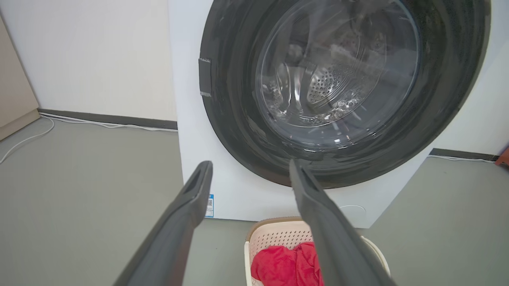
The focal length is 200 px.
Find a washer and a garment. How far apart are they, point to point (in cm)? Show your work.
Washer: pixel (326, 82), depth ≈ 40.7 cm
Garment: pixel (287, 267), depth ≈ 47.1 cm
Offset across the image ≈ 43.9 cm
Depth offset = 47.1 - 40.7 = 6.4 cm
Distance = √(offset across the image² + depth offset²) = √(43.9² + 6.4²) = 44.4 cm
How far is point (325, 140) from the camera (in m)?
0.45
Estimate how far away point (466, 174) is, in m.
0.88
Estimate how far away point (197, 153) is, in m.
0.47
